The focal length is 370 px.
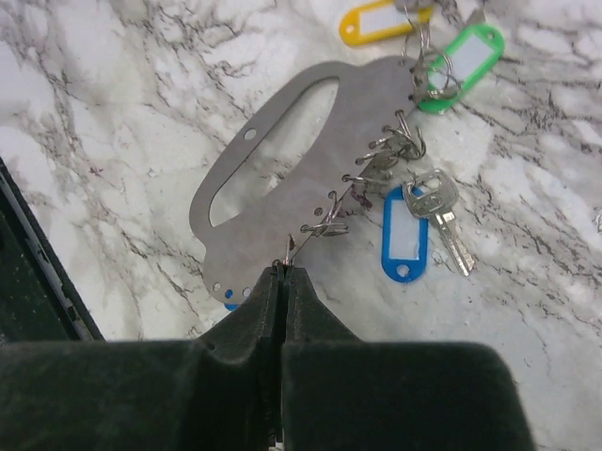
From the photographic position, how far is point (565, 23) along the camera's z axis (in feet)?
0.54

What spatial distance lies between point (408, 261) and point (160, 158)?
0.18m

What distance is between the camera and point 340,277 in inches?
7.88

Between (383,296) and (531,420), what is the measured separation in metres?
0.08

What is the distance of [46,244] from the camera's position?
0.985 feet

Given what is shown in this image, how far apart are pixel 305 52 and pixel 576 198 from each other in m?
0.16

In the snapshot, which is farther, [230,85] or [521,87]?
[230,85]

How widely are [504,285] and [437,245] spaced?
0.03 meters

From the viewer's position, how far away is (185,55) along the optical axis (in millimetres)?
248

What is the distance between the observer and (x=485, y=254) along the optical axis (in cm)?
17.3

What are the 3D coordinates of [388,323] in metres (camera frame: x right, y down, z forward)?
(0.044, 0.049, 0.189)

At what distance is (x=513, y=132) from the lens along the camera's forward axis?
17.0 centimetres

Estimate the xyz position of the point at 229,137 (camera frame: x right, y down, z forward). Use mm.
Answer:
(-47, -57, 232)

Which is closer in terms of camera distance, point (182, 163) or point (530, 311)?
point (530, 311)

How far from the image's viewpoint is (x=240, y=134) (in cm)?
22.2

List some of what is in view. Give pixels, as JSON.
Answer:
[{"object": "keyring", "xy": [348, 123]}]

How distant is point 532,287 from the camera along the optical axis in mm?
165

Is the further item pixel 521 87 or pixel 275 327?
pixel 521 87
